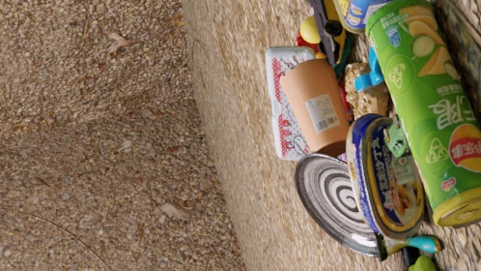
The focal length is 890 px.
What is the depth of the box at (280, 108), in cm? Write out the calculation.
Edge pixels: (290, 46), (284, 160)
Real size parallel to the image plane ≈ 18.0 cm
Size in the image = √((290 − 284)² + (160 − 46)²) = 114 px
Distance from the camera = focal length × real size ÷ size in the image = 890 × 18.0 ÷ 114 = 140.5 cm
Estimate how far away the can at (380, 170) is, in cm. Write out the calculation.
Edge pixels: (364, 114), (404, 240)
Real size parallel to the image plane ≈ 15.4 cm
Size in the image = √((404 − 364)² + (240 − 114)²) = 132 px
Distance from the camera = focal length × real size ÷ size in the image = 890 × 15.4 ÷ 132 = 103.8 cm
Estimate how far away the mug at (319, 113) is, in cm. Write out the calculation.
Edge pixels: (301, 62), (337, 157)
Real size parallel to the image plane ≈ 13.7 cm
Size in the image = √((337 − 301)² + (157 − 62)²) = 102 px
Distance from the camera = focal length × real size ÷ size in the image = 890 × 13.7 ÷ 102 = 119.5 cm
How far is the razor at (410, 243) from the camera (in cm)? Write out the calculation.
Edge pixels: (376, 246), (442, 248)
Real size parallel to the image plane ≈ 7.8 cm
Size in the image = √((442 − 376)² + (248 − 246)²) = 66 px
Distance from the camera = focal length × real size ÷ size in the image = 890 × 7.8 ÷ 66 = 105.2 cm
